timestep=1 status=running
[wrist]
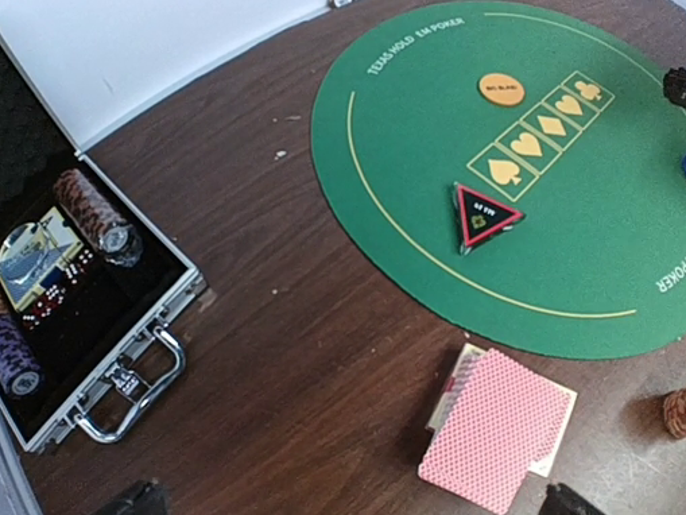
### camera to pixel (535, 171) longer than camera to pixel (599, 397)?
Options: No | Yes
Yes

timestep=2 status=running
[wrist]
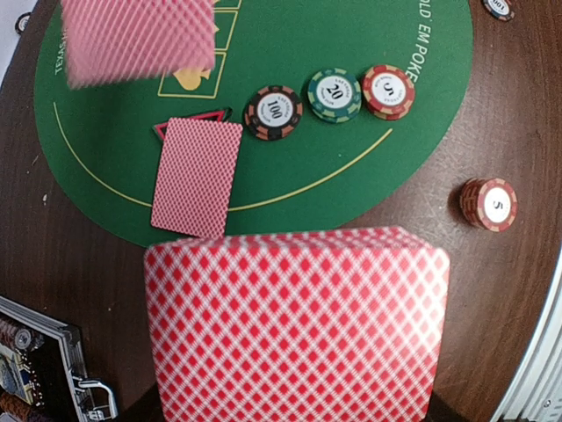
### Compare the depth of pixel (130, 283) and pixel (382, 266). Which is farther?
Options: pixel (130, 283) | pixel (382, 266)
pixel (130, 283)

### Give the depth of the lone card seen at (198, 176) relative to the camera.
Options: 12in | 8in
8in

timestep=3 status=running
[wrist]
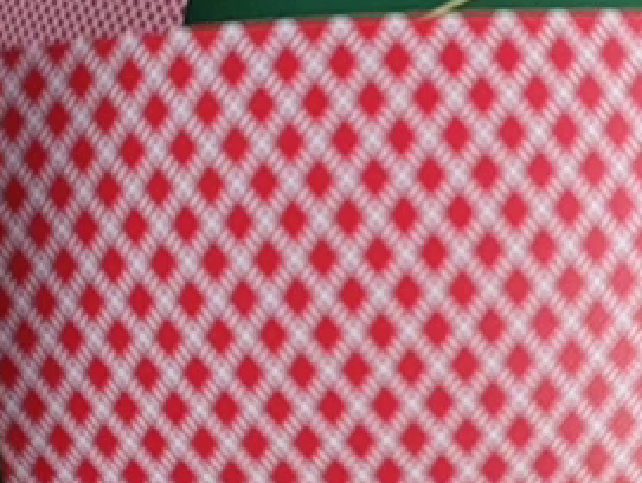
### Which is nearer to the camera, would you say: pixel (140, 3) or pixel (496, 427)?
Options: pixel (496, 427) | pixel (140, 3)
pixel (496, 427)

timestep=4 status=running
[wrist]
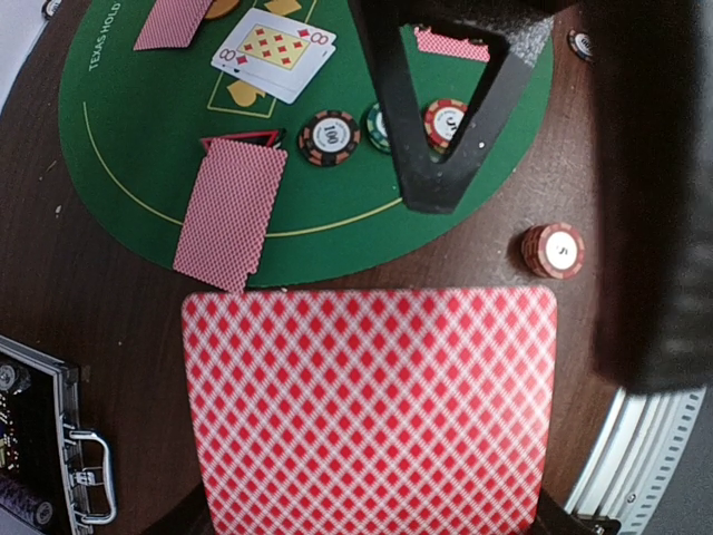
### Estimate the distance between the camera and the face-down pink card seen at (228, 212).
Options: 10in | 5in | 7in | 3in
10in

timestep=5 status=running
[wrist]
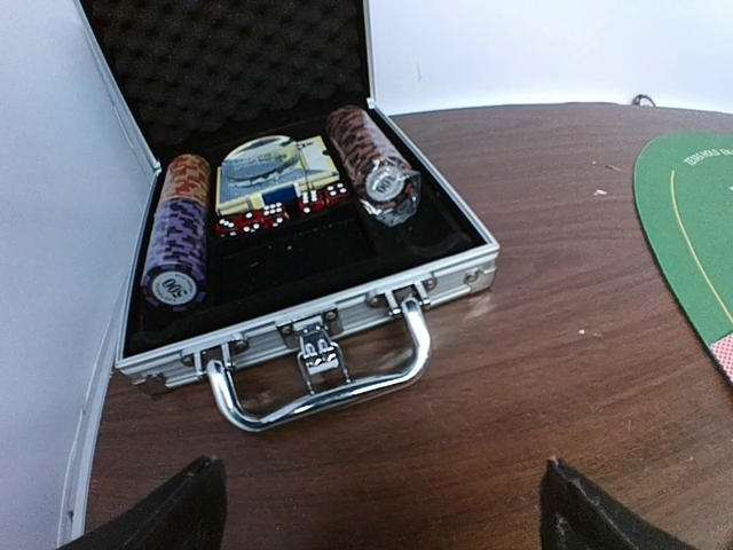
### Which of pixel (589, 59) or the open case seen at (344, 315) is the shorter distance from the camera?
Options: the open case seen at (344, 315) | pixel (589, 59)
the open case seen at (344, 315)

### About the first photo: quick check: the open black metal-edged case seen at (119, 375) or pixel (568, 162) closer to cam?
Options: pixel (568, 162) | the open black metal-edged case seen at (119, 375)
the open black metal-edged case seen at (119, 375)

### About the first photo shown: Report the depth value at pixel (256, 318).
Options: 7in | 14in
14in

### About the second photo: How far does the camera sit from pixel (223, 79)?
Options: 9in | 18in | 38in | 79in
9in

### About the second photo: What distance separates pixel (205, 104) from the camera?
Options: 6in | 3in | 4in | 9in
9in

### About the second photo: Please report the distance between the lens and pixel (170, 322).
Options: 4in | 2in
2in

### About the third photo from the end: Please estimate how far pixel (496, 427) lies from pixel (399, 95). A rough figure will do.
1in

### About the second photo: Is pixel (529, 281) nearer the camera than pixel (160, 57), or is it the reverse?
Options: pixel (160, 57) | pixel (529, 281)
pixel (160, 57)

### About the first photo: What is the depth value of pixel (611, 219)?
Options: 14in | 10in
14in

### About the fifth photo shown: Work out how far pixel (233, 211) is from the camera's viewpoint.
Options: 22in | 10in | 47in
10in

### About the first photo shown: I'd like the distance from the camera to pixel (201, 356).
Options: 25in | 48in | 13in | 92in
13in

